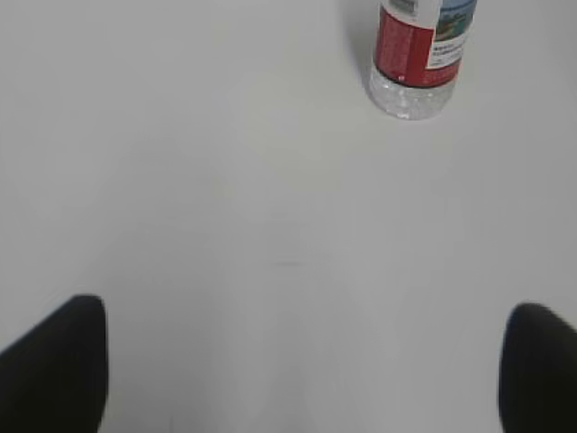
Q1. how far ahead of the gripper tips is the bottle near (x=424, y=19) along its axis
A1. About 33.3 cm.

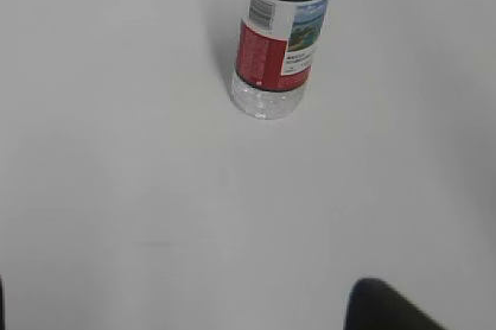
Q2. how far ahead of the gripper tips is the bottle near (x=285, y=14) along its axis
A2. About 32.5 cm.

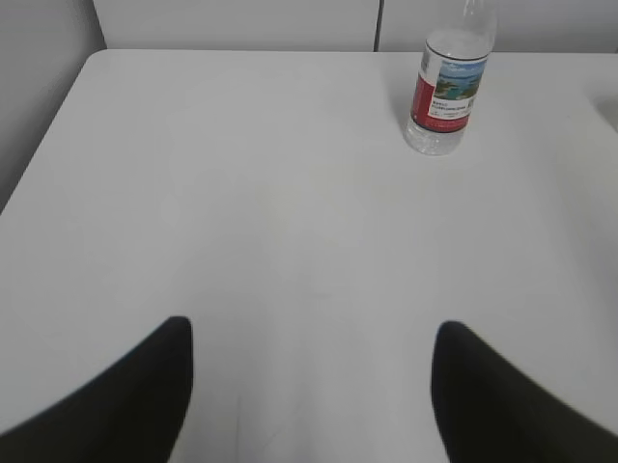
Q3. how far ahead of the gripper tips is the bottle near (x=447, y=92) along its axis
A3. About 41.9 cm.

